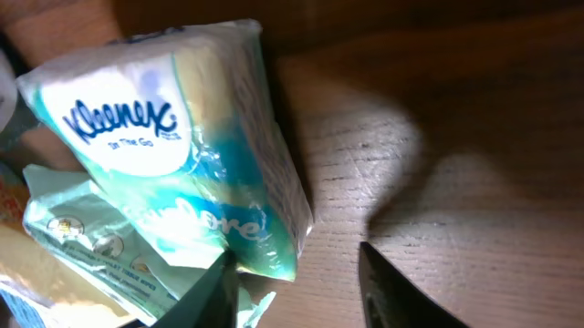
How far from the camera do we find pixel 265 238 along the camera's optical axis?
8.0 cm

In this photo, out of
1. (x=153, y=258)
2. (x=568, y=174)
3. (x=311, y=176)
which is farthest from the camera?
(x=153, y=258)

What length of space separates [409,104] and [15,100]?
0.453ft

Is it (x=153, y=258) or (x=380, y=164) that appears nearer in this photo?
(x=380, y=164)

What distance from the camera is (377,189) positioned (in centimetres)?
8.5

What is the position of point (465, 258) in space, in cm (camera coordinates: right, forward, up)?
(5.3, 8.8, -2.9)

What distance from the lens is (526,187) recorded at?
6.8 centimetres

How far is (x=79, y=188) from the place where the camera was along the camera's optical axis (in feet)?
0.434

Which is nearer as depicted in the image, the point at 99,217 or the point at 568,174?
the point at 568,174

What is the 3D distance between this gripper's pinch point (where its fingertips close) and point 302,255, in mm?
24

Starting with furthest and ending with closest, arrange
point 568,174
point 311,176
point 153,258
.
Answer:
point 153,258 → point 311,176 → point 568,174

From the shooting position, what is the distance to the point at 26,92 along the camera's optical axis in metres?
0.068

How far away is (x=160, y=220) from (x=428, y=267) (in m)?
0.086

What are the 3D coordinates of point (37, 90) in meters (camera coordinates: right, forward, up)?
(-0.057, 0.066, 0.016)

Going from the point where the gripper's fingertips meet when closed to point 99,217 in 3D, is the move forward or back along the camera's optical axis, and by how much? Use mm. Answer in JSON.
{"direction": "forward", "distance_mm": 33}

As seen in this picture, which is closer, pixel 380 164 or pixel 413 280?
pixel 380 164

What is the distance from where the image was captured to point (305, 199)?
0.312 ft

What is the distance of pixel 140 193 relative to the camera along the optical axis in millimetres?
81

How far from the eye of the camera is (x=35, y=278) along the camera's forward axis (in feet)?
0.484

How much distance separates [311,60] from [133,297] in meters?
0.118

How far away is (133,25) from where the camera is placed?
8.3 centimetres

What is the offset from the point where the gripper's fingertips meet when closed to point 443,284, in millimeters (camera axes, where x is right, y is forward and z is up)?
(52, 3, -6)

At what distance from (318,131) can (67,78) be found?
5.9cm

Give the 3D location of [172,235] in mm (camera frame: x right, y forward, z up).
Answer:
(-36, 91, -23)

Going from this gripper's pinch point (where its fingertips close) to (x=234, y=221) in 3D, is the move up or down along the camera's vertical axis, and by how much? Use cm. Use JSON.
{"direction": "up", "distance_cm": 1.9}

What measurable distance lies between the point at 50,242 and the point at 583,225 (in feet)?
0.613

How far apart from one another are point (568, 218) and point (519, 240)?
0.012 m
